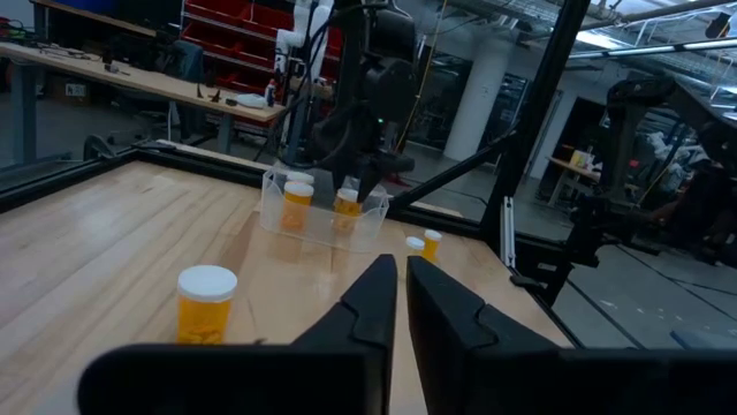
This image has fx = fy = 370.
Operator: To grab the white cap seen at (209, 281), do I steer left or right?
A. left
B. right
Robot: A
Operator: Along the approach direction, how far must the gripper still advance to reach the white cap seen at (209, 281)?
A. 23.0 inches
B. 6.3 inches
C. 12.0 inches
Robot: B
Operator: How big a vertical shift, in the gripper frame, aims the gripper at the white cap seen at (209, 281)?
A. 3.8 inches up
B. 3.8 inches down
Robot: B
